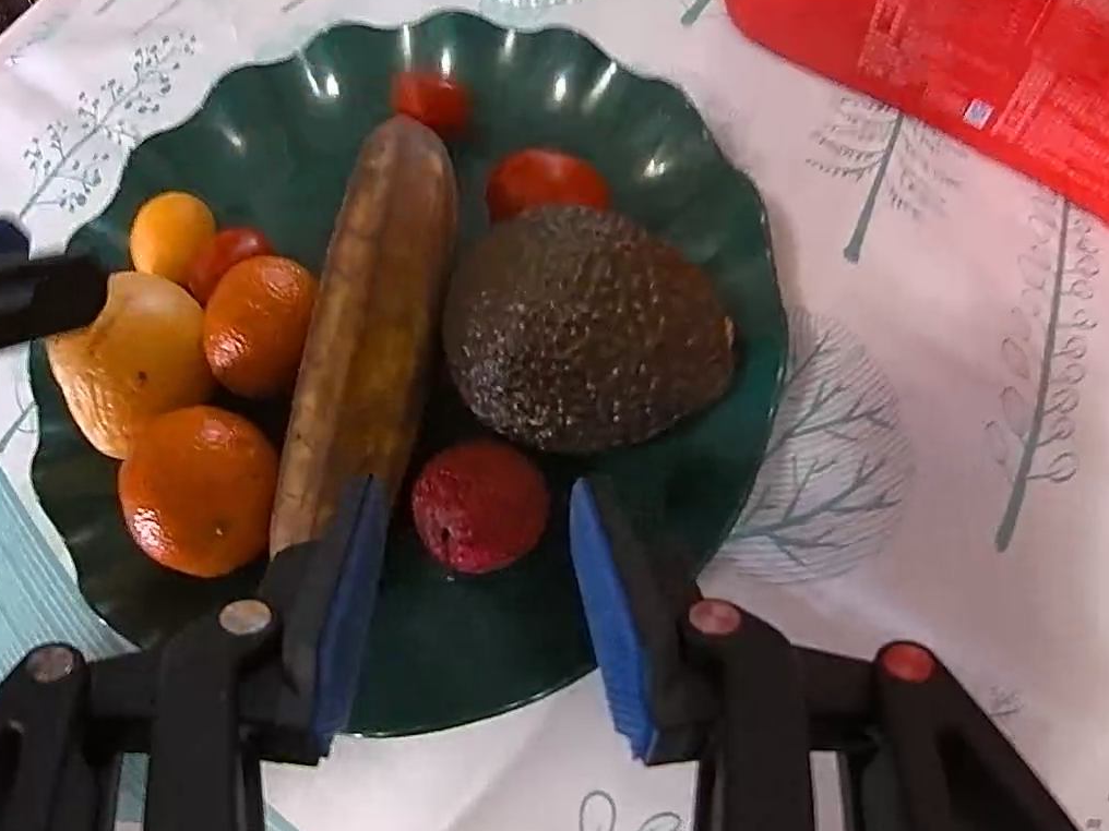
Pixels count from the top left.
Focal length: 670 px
Please compute the straight-line distance between the dark green scalloped plate @ (671, 112) and the red lychee @ (480, 505). (Unit: cm) Number only.
Answer:
13.5
Which is nearer to us in this shot, the dark green scalloped plate or the avocado?
Answer:
avocado
Jaw opening for the red lychee (cm)? Number only.
Answer:
3.3
